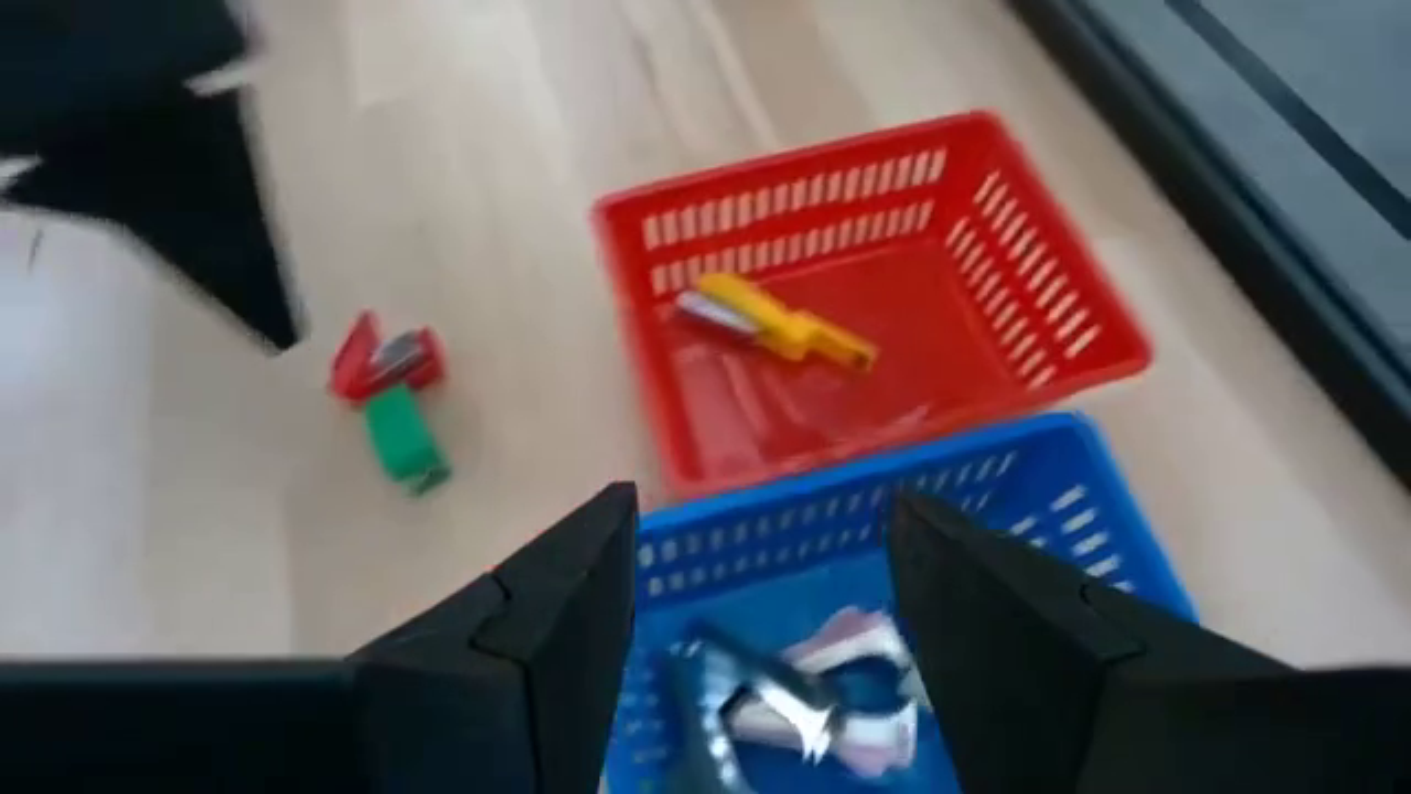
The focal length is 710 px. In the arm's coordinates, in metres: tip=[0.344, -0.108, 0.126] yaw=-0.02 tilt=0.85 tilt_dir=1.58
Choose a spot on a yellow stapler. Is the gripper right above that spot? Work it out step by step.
Yellow stapler: pixel (772, 323)
Where the gripper would land: (747, 640)
Gap right in the image ≈ 0.013 m
Gap up in the image ≈ 0.115 m
Image right, in the arm's axes = (cos(yaw), sin(yaw)) = (cos(-0.02), sin(-0.02)) = (1.000, -0.020)
Image up, in the arm's axes = (-sin(yaw), cos(yaw)) = (0.020, 1.000)
Move = gap right · image right + gap up · image up = 0.013 · (1.000, -0.020) + 0.115 · (0.020, 1.000) = (0.015, 0.115) m
New position = tip + move = (0.344, -0.108) + (0.015, 0.115) = (0.359, 0.007) m
Length of the move = √(0.015² + 0.115²) = 0.116 m
Lined up (within 0.02 m)? 0.116 ≥ 0.02, so no
